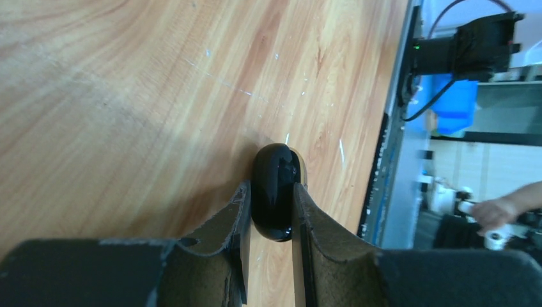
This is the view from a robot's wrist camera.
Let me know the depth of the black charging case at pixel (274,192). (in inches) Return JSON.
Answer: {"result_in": 5.4}
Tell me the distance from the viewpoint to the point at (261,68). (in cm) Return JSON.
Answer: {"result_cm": 16.0}
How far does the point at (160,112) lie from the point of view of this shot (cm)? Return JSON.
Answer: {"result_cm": 11.0}
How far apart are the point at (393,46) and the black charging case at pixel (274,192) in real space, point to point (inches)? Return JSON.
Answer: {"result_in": 14.7}
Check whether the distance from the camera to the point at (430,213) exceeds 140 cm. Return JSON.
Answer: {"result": false}
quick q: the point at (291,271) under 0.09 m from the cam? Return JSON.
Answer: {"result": false}
